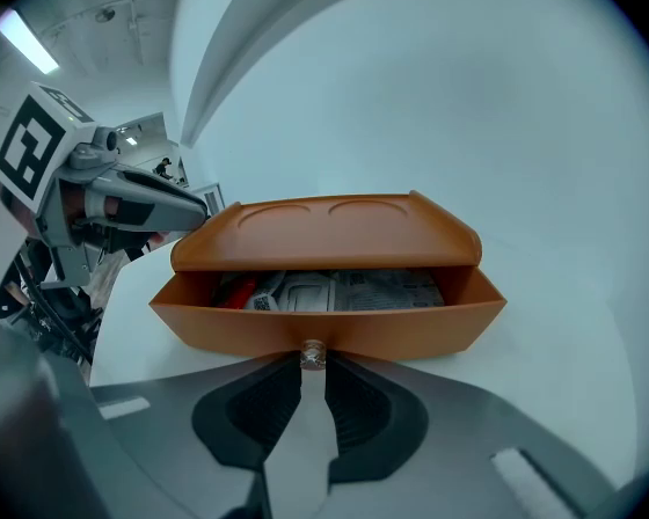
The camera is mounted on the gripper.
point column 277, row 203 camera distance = 21.3 cm
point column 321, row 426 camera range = 9.1 cm
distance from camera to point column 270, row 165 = 73.8 cm
